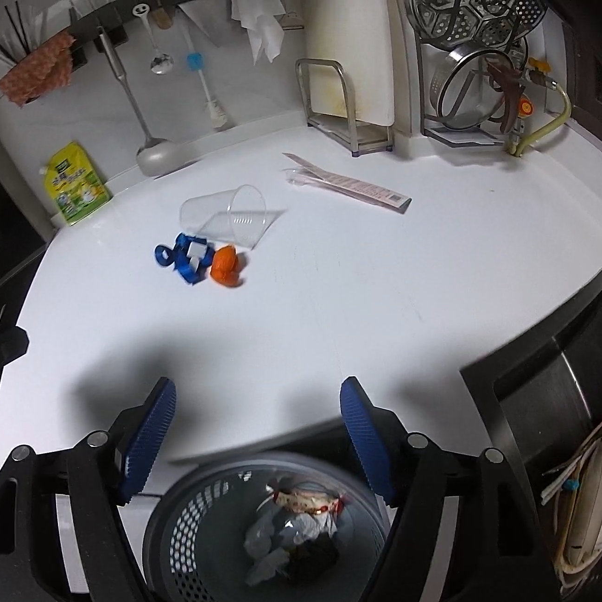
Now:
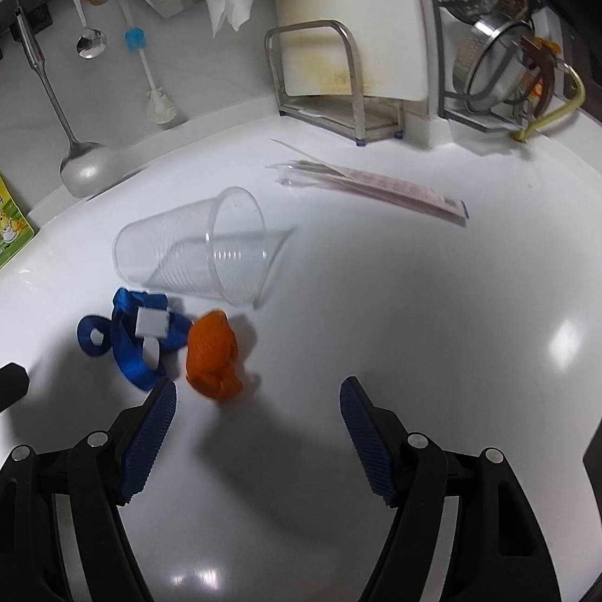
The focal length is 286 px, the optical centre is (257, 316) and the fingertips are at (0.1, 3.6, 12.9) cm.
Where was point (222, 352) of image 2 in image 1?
[229, 263]
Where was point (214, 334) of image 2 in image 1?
[227, 256]
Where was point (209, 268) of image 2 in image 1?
[230, 226]
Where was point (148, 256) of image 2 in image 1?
[200, 218]
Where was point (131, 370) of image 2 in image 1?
[183, 270]
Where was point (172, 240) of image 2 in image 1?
[214, 211]
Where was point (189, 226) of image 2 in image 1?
[224, 204]
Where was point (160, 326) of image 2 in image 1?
[201, 252]
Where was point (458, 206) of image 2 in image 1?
[400, 202]
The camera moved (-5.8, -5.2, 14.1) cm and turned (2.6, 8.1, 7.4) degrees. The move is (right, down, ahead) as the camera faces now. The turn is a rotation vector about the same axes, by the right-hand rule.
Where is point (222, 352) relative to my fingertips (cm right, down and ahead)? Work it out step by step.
Match in image 1: (229, 263)
Lens distortion: small
Corrected for the turn = (229, 263) rotated by (-2.6, -8.1, -7.4) degrees = (182, 282)
Shift in y = 282 - 352 = -70 px
Pixels from centre = 282 - 316 = -34 px
Depth = (focal length × move down - pixels from centre × move ahead) / shift = (286 × (-5.2) - (-34) × 14.1) / (-70) = (-1487.2 - (-479.4)) / (-70) = -1007.8 / (-70) = 14.4 cm
Right of the camera = (x - centre x) × depth / focal length = (222 - 257) × 14.4 / 286 = -1.8 cm
Down from the camera = (y - centre y) × depth / focal length = (352 - 316) × 14.4 / 286 = 1.8 cm
From the fingertips = (right, down, depth) - fingertips = (-1.8, 1.8, 14.4) - (0.1, 3.6, 12.9) = (-1.9, -1.8, 1.5) cm
Would the fingertips close on that exact spot? no
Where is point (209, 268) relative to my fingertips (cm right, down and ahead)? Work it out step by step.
Match in image 1: (230, 226)
Lens distortion: too large to triangulate
Estimated depth ≈ 14.0 cm
Right of the camera = (x - centre x) × depth / focal length = (209 - 257) × 14.0 / 286 = -2.3 cm
Down from the camera = (y - centre y) × depth / focal length = (268 - 316) × 14.0 / 286 = -2.3 cm
From the fingertips = (right, down, depth) - fingertips = (-2.3, -2.3, 14.0) - (0.1, 3.6, 12.9) = (-2.4, -5.9, 1.1) cm
Would the fingertips close on that exact spot? no
